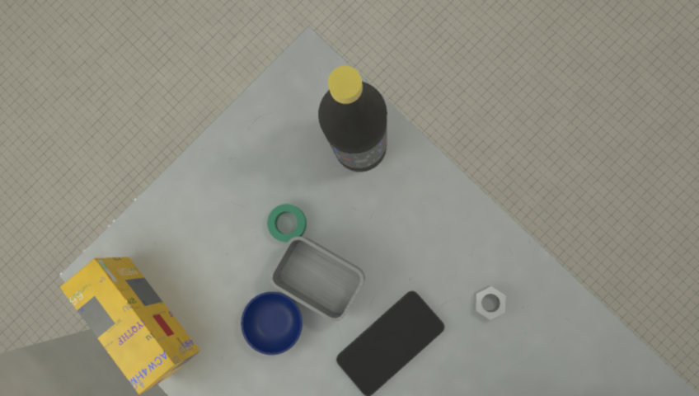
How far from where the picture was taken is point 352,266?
714 mm

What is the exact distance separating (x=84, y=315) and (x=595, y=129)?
55.10 inches

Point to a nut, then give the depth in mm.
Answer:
(499, 305), 737 mm

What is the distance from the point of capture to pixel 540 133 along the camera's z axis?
157.6 centimetres

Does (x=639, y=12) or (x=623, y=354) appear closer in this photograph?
(x=623, y=354)

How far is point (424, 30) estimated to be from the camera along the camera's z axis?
5.337ft

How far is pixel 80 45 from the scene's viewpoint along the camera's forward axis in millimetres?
1694

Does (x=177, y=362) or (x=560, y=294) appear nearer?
(x=177, y=362)

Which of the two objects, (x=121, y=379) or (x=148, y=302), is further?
(x=121, y=379)

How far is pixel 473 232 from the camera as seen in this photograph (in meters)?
0.764

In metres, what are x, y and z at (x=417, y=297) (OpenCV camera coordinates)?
(0.093, 0.136, 0.752)

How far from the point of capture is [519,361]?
74.4 centimetres

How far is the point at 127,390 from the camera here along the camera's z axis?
3.520 ft

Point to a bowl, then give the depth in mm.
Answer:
[271, 322], 766 mm

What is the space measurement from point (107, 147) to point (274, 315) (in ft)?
3.722

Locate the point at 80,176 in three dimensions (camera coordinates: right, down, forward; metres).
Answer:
(-0.812, -0.063, 1.654)

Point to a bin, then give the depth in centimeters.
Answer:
(317, 278), 76.9 centimeters

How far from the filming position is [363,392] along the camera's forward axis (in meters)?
0.745

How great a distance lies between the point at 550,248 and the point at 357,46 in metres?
0.809

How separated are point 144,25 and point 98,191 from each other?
526 mm
